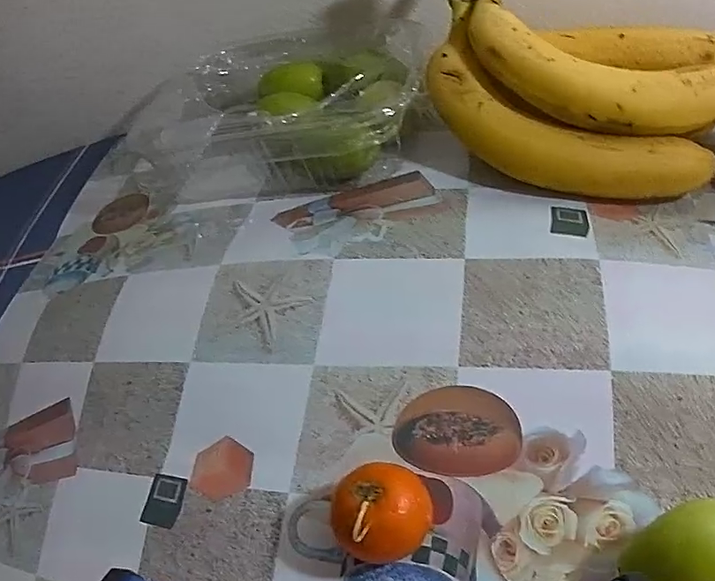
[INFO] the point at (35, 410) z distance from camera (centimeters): 27.8
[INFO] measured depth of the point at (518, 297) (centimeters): 24.8
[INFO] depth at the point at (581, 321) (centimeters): 23.1
